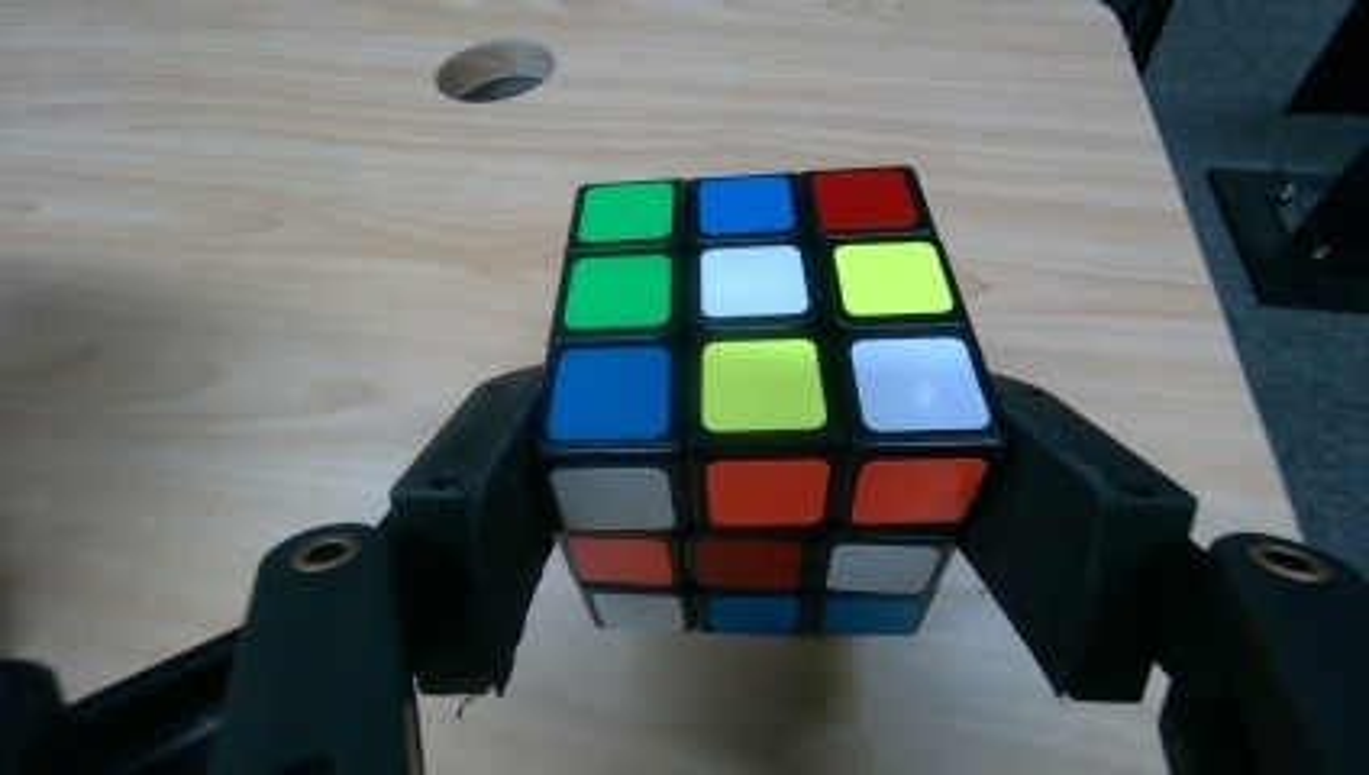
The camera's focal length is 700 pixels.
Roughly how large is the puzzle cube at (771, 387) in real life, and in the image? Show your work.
Real size ≈ 7.2 cm
Edge pixels: (771, 175), (771, 631)
Apparent size = 631 − 175 = 456 px
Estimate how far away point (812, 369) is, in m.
0.086
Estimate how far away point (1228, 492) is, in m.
0.157
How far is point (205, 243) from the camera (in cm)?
23.4
